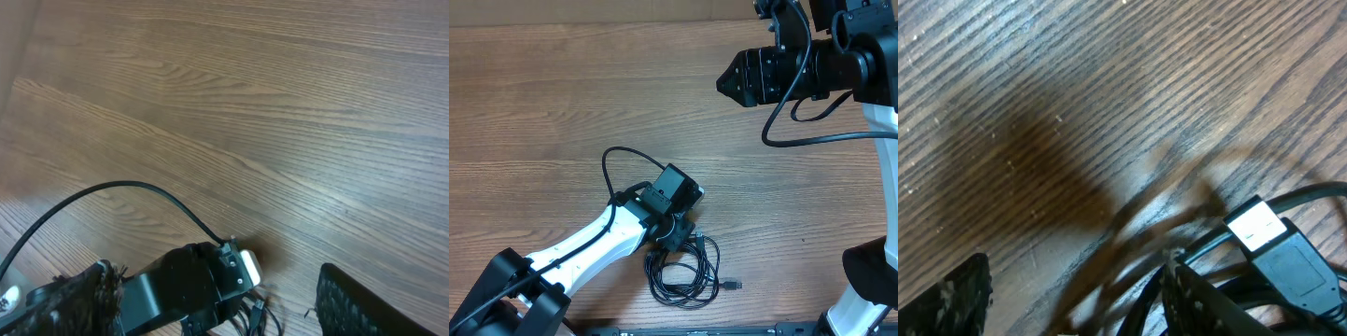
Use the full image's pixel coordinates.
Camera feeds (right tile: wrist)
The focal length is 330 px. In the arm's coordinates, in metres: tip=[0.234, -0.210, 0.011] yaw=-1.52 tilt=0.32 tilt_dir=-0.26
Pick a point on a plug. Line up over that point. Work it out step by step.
Plug: at (1281, 250)
Where the gripper would land: (1073, 243)
Error right in the image ≈ 0.056 m
Error up in the image ≈ 0.009 m, after correcting for the viewing angle (in raw pixels, the point is below the landing spot)
Image right, in the arm's axes = (cos(yaw), sin(yaw)) = (cos(-1.52), sin(-1.52)) = (0.051, -0.999)
Image up, in the arm's axes = (-sin(yaw), cos(yaw)) = (0.999, 0.051)
Move = error right × image right + error up × image up = 0.056 × (0.051, -0.999) + 0.009 × (0.999, 0.051) = (0.012, -0.055) m
Goal = tip + move = (0.234, -0.210) + (0.012, -0.055) = (0.246, -0.265) m
Length of the move = √(0.012² + (-0.055)²) = 0.056 m
Lined up to begin with (within 0.02 m)? 0.056 ≥ 0.02, so no
